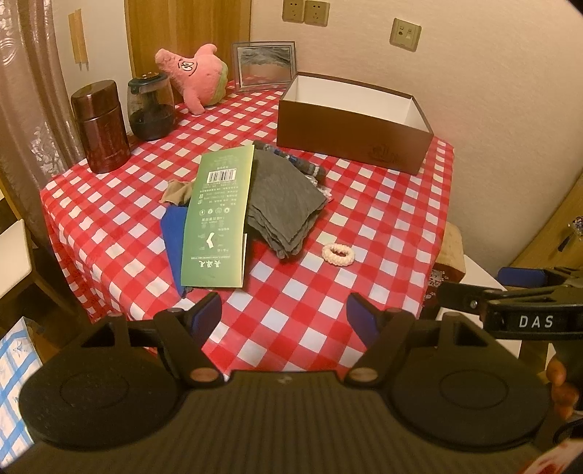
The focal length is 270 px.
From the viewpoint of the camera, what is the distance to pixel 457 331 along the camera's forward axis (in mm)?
77

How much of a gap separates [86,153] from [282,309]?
1.756 feet

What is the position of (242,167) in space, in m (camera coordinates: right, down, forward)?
(-0.062, -0.095, 0.392)

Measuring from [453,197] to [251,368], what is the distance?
2.901 feet

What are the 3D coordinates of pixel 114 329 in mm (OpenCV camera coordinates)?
(-57, 33, 74)

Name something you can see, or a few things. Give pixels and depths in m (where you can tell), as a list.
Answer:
- cream scrunchie (338, 254): 0.415 m
- brown canister (100, 128): 0.441 m
- blue cloth (173, 237): 0.380 m
- pink star plush (193, 77): 0.625 m
- green sock packet (219, 219): 0.362 m
- glass jar (151, 109)

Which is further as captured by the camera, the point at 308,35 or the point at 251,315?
the point at 308,35

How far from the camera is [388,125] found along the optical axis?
0.501 meters

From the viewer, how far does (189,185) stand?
43.6cm

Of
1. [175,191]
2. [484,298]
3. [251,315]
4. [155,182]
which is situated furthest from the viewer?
[155,182]

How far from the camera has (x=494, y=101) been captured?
0.547 metres

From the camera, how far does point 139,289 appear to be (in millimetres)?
341

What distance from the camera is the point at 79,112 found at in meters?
0.398

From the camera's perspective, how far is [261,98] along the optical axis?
78.5 centimetres

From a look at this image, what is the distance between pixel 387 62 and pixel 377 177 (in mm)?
433

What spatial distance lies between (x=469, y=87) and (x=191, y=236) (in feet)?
2.698

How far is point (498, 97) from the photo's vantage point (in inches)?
20.89

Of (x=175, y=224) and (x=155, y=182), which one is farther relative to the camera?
(x=155, y=182)
